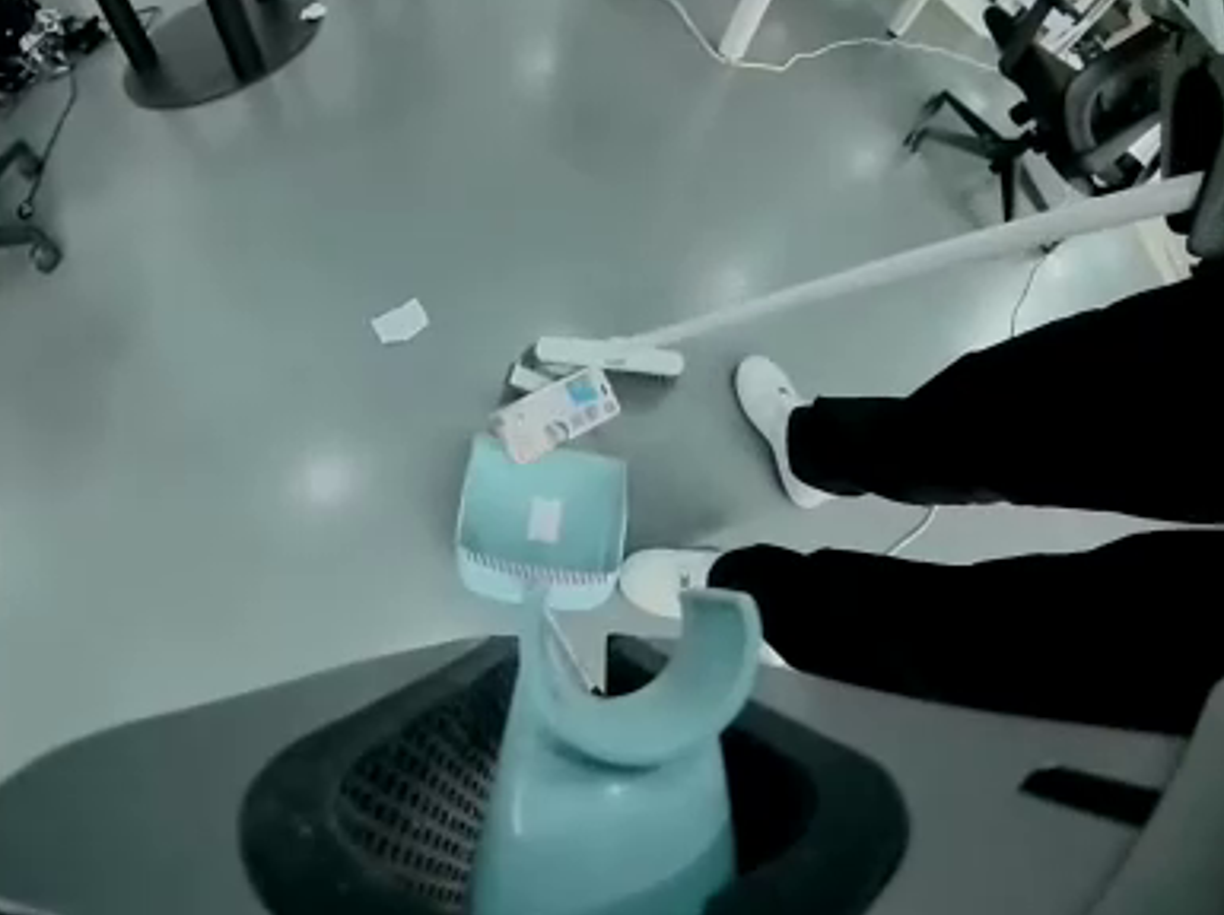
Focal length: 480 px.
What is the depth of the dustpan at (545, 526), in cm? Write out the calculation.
True size: about 25.7 cm
Opposite edges: (458, 513), (621, 539)
Size in pixels = sqrt((621 - 458)^2 + (539 - 513)^2) = 165 px
Distance from the camera = focal length * true size / size in pixels = 480 * 25.7 / 165 = 74.8 cm
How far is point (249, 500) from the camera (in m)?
0.67
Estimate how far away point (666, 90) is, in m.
1.09
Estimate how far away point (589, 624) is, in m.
0.71
